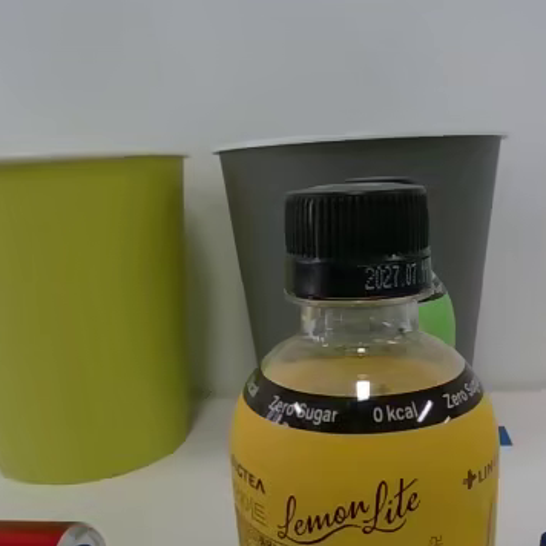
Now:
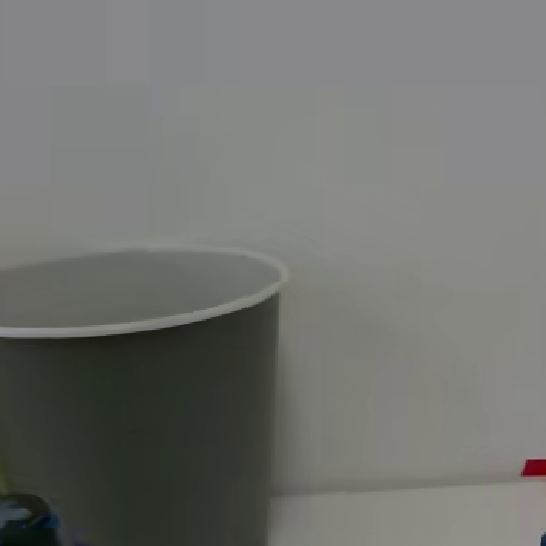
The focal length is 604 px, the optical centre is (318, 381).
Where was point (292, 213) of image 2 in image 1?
[483, 104]
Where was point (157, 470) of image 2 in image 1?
hidden
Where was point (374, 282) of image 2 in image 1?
out of view
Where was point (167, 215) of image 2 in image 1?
[374, 108]
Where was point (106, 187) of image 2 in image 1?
[324, 83]
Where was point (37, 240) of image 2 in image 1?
[262, 132]
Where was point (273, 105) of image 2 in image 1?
[474, 2]
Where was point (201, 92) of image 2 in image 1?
out of view
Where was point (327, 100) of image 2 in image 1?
out of view
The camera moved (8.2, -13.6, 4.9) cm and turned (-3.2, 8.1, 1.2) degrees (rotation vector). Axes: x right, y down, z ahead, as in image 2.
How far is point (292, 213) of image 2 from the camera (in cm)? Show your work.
Same point in image 1: (483, 104)
Lens distortion: small
Without the rotation = (483, 104) rotated by (3.2, -8.1, -1.2) degrees = (391, 68)
Disparity in y = 68 − 213 = -145 px
Pixels from centre = 68 − 381 = -313 px
Depth = (focal length × move down − pixels from centre × move ahead) / disparity = (604 × (-13.6) − (-313) × 4.9) / (-145) = (-8214.4 − (-1533.7)) / (-145) = -6680.7 / (-145) = 46.1 cm
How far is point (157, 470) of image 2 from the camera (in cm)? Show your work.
Same point in image 1: hidden, so can't triangulate
Depth by eye ≈ 33.3 cm
